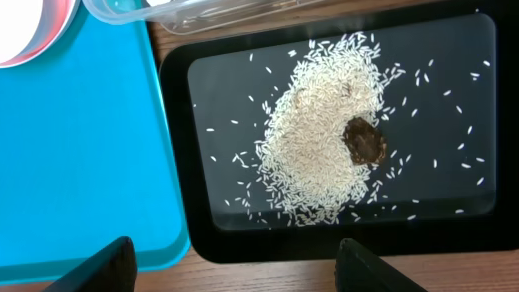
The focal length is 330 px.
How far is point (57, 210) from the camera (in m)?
0.34
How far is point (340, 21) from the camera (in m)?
0.25
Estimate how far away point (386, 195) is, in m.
0.28
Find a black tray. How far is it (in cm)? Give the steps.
Position in the image: (502, 222)
Endpoints: (351, 17), (392, 253)
Apparent span = sqrt((392 - 351)^2 + (253 - 17)^2) = 240 px
Real span: about 19.3 cm
Depth = focal length * real span / apparent span = 330 * 19.3 / 240 = 26.5 cm
